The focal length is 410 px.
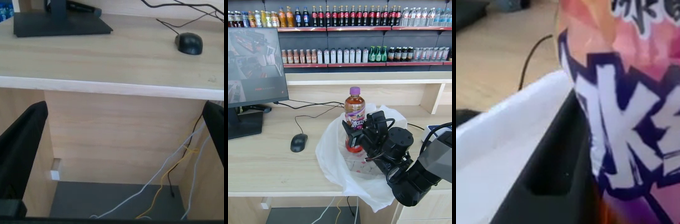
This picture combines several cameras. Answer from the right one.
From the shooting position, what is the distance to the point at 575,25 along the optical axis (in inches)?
2.69

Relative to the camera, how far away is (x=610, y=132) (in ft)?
0.238

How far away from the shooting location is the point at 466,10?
533 millimetres

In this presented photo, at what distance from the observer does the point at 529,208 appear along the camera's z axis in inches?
3.17

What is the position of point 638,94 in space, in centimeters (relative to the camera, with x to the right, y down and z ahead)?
(1.1, -0.3, 6.5)

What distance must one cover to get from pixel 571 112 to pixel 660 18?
0.155 ft

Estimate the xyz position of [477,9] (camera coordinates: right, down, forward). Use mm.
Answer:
(-107, -127, 536)

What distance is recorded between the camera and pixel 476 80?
38.9 cm

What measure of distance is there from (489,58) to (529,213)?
0.366m

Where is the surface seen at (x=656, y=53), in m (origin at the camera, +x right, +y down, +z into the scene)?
(0.014, -0.009, 0.061)

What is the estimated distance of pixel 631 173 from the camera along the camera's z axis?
7.4 centimetres

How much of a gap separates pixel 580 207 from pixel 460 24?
462 millimetres

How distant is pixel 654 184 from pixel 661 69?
0.023 metres

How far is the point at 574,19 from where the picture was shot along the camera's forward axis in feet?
0.223

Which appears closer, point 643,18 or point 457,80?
point 643,18

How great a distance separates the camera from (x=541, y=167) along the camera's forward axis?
0.091 metres

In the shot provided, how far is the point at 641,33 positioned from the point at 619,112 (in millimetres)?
15

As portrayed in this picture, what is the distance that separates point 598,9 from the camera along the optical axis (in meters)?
0.064

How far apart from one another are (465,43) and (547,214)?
420 millimetres
